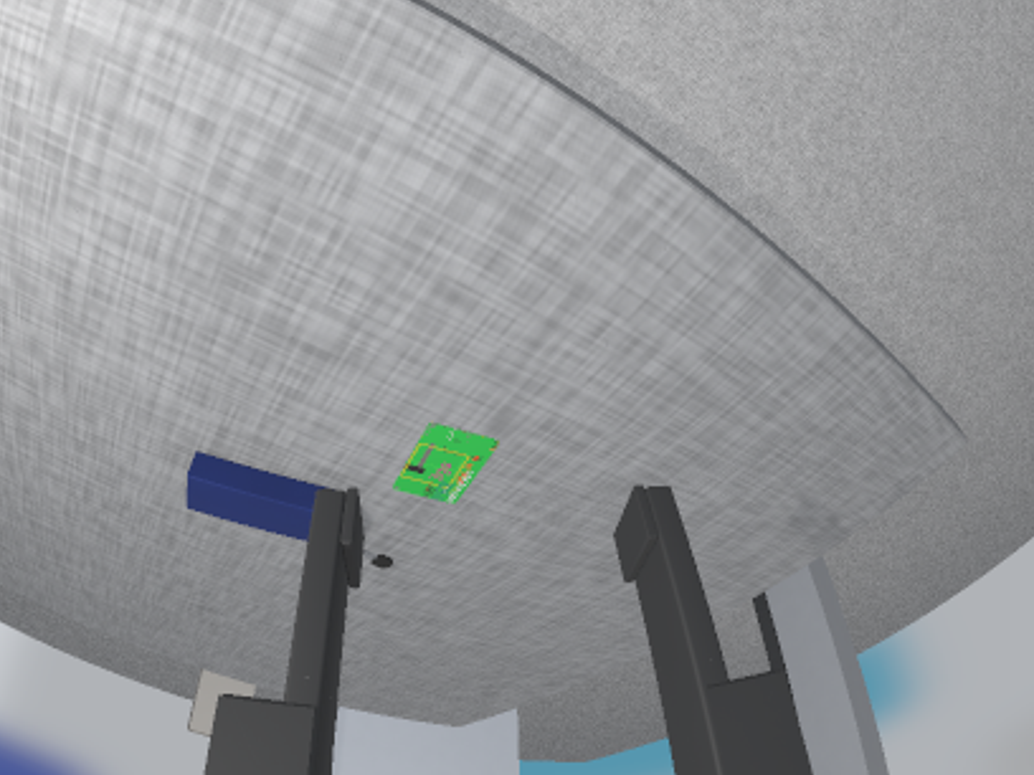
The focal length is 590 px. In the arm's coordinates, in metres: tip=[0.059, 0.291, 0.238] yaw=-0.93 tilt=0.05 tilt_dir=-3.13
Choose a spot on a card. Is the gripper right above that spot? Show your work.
Card: at (444, 462)
Where the gripper would land: (474, 164)
Gap right in the picture ≈ -0.007 m
Gap up in the picture ≈ -0.230 m
Picture right, in the arm's axes = (cos(yaw), sin(yaw)) = (cos(-0.93), sin(-0.93)) = (0.598, -0.802)
Picture up, in the arm's axes = (-sin(yaw), cos(yaw)) = (0.802, 0.598)
Move = gap right · picture right + gap up · picture up = -0.007 · (0.598, -0.802) + (-0.230) · (0.802, 0.598) = (-0.189, -0.132) m
Goal = tip + move = (0.059, 0.291) + (-0.189, -0.132) = (-0.130, 0.159) m
Length of the move = √((-0.189)² + (-0.132)²) = 0.231 m
Lined up (within 0.02 m)? 0.231 ≥ 0.02, so no
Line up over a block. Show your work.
Block: at (252, 495)
Where the gripper would land: (474, 164)
Gap right in the picture ≈ -0.153 m
Gap up in the picture ≈ -0.255 m
Picture right, in the arm's axes = (cos(yaw), sin(yaw)) = (cos(-0.93), sin(-0.93)) = (0.598, -0.802)
Picture up, in the arm's axes = (-sin(yaw), cos(yaw)) = (0.802, 0.598)
Move = gap right · picture right + gap up · picture up = -0.153 · (0.598, -0.802) + (-0.255) · (0.802, 0.598) = (-0.296, -0.030) m
Goal = tip + move = (0.059, 0.291) + (-0.296, -0.030) = (-0.237, 0.261) m
Length of the move = √((-0.296)² + (-0.030)²) = 0.298 m
Lined up before moving (within 0.02 m)? 0.298 ≥ 0.02, so no
